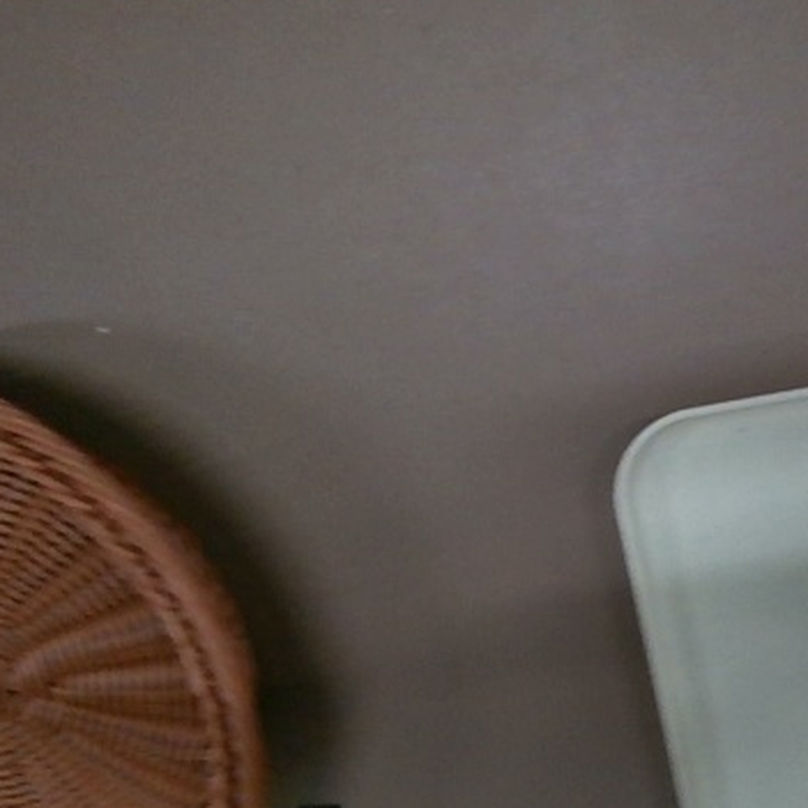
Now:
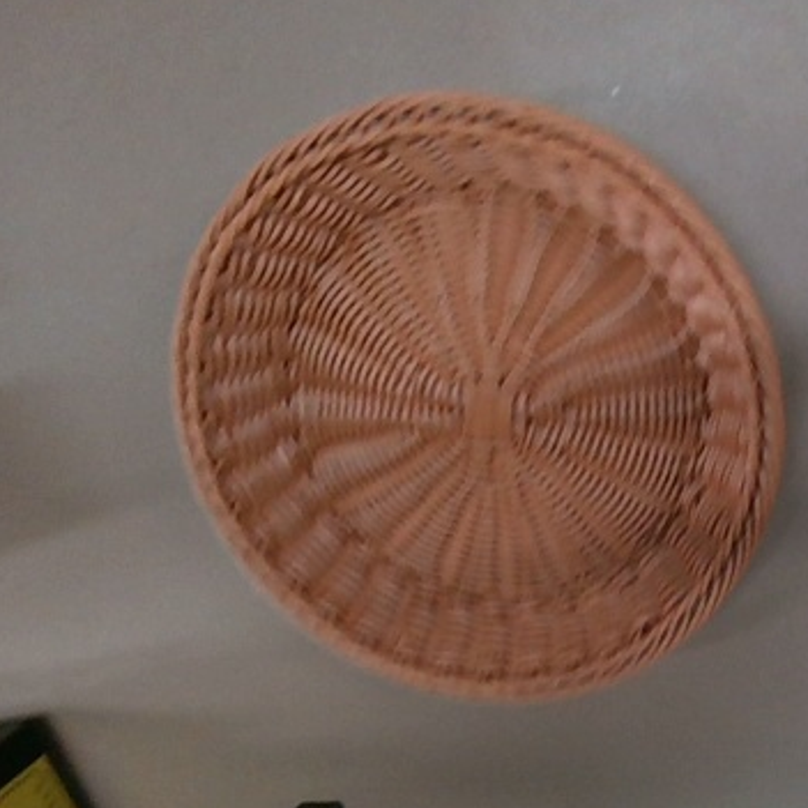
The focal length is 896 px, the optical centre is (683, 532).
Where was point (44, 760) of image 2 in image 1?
out of view
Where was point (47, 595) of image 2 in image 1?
out of view
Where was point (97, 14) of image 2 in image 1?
out of view
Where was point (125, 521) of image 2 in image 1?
out of view
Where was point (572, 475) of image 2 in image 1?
[75, 755]
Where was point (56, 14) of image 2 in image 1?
out of view
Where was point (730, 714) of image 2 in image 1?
out of view
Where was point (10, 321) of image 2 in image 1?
out of view
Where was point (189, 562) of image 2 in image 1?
out of view
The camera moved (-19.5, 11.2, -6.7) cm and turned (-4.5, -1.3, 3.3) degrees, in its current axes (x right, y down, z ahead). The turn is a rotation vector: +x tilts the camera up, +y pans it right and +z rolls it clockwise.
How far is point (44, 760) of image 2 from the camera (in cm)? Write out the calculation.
In image 1: out of view, so can't triangulate
Depth by eye ≈ 55.2 cm
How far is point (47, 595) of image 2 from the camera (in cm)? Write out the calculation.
In image 1: out of view, so can't triangulate
Depth by eye ≈ 53.0 cm
